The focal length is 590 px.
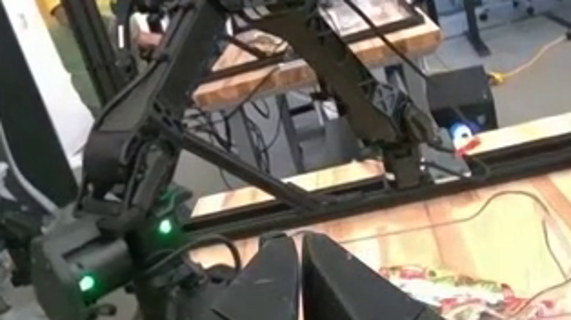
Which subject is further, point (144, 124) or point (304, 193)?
point (304, 193)

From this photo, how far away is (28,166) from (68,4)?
2.803m

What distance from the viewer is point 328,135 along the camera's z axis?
10.194 feet

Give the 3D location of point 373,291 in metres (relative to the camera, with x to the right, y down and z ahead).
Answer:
(0.012, 0.018, 0.081)

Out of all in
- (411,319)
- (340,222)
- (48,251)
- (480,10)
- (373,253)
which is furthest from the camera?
(480,10)

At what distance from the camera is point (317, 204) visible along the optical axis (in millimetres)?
854

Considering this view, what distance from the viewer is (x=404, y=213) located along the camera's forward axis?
81.8 centimetres

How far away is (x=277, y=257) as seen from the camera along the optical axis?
0.305ft

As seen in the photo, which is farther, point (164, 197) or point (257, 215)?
point (257, 215)

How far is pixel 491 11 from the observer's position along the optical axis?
15.309 feet

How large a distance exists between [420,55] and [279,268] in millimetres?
1747

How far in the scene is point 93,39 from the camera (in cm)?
77.2

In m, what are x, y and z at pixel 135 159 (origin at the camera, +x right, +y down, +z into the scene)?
(-0.127, -0.001, 0.494)

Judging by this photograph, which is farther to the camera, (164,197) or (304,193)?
(304,193)

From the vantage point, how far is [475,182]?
820mm

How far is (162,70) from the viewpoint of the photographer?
1.720ft

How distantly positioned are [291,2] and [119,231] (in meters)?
0.297

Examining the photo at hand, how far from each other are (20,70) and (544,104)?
9.147 feet

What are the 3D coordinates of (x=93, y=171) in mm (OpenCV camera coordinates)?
(-164, 10, 498)

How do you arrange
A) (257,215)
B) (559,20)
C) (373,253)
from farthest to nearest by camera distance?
(559,20)
(257,215)
(373,253)

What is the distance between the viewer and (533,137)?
0.883m

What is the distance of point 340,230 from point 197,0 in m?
0.399

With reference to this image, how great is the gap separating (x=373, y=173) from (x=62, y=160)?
2.859 m
